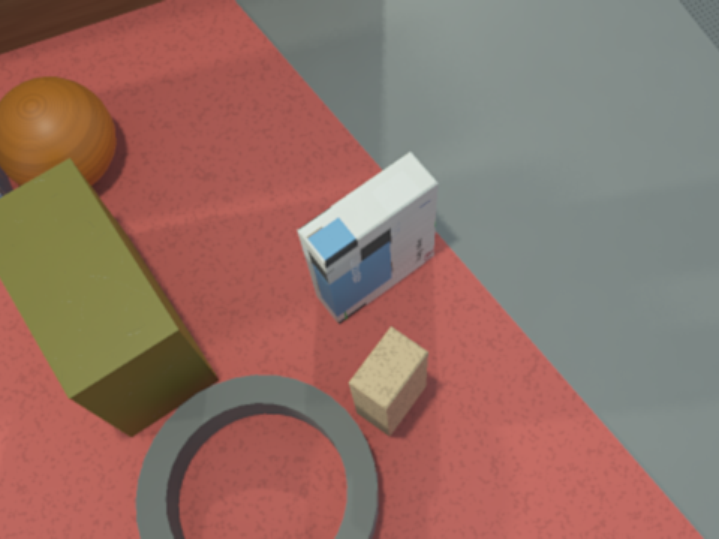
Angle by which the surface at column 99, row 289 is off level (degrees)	0
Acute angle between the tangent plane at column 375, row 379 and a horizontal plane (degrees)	0
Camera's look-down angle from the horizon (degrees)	69
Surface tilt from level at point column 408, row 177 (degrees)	0
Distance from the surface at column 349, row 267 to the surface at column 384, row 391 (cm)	5.5
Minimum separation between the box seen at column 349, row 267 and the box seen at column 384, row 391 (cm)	3.1
